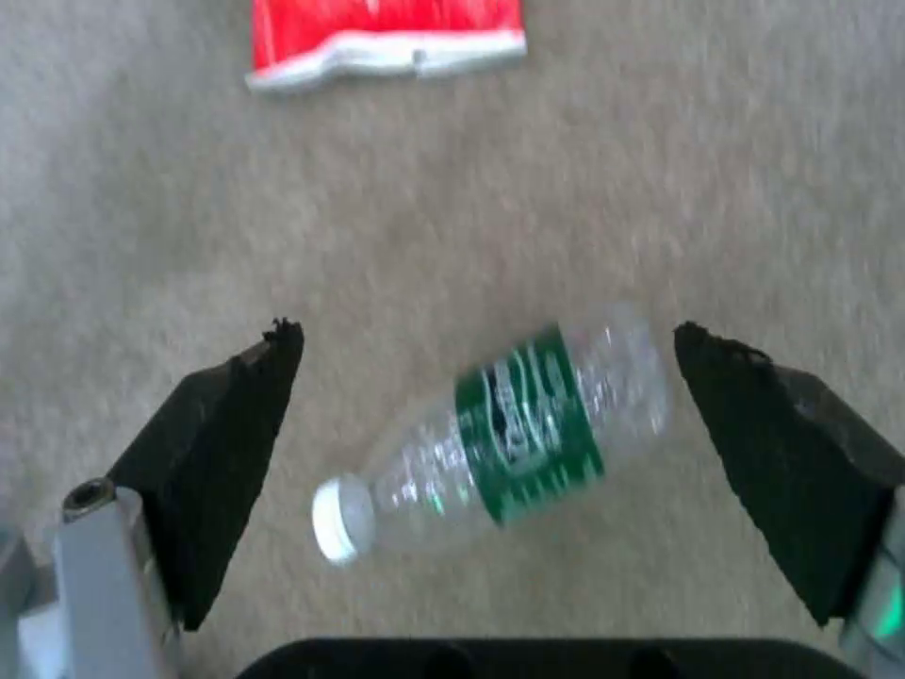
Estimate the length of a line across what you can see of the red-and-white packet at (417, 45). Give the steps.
Real size: about 16.0 cm
Endpoints: (253, 45), (525, 45)
Apparent size = 525 - 253 = 272 px
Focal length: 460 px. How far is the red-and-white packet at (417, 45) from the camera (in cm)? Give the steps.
Depth = focal length * real size / apparent size = 460 * 16.0 / 272 = 27.1 cm
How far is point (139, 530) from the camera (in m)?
0.07
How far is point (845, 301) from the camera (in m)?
0.23
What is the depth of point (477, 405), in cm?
20.4
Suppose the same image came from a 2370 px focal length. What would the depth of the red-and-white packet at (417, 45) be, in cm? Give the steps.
Depth = focal length * real size / apparent size = 2370 * 16.0 / 272 = 139.4 cm
